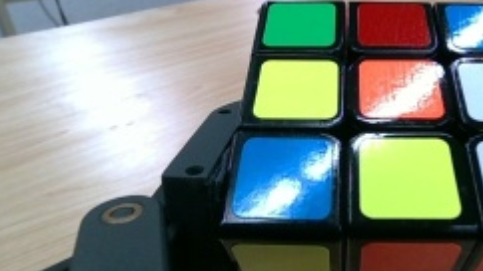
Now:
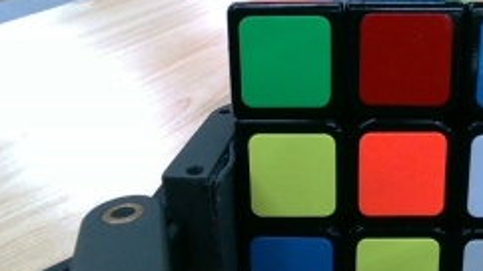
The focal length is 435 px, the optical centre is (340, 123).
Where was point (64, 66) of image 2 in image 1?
[148, 67]
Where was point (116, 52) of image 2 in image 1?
[195, 61]
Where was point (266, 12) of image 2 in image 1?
moved
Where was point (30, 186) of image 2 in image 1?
[116, 174]
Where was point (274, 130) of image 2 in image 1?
moved
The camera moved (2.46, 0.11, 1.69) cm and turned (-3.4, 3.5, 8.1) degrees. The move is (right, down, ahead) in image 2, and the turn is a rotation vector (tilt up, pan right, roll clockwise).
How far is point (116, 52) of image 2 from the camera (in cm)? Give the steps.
In image 1: (195, 61)
Lens distortion: small
Corrected for the turn = (195, 61) rotated by (3.4, -3.5, -8.1) degrees = (154, 56)
Parallax in x = 154 - 116 = 38 px
Pixels from centre = 154 - 340 = -186 px
Depth = (focal length · move right - pixels from centre · move ahead) / parallax = (435 · 2.46 - (-186) · 1.69) / 38 = (1070.1 - (-314.34)) / 38 = 1384.44 / 38 = 36.4 cm
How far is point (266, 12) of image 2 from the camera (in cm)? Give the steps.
In image 1: it moved, so can't triangulate
Estimated depth ≈ 7.7 cm
